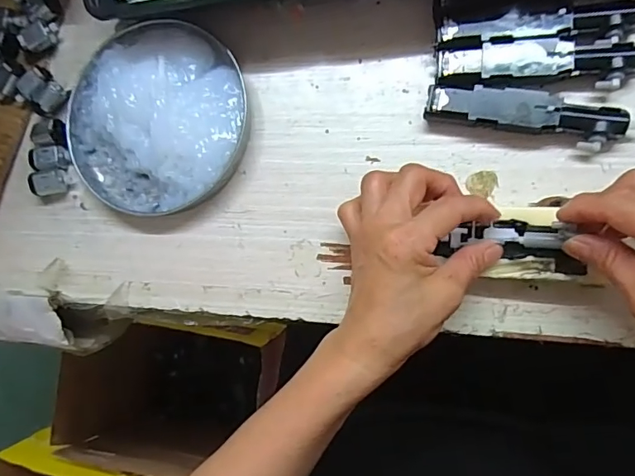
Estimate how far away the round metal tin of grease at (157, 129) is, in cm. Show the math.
Endpoints: (157, 19), (157, 216)
Physical size ≈ 14.8 cm
Size in the image = 216 - 19 = 197 px
Focal length ≈ 480 px
Distance = focal length × physical size / size in the image = 480 × 14.8 / 197 = 36.1 cm
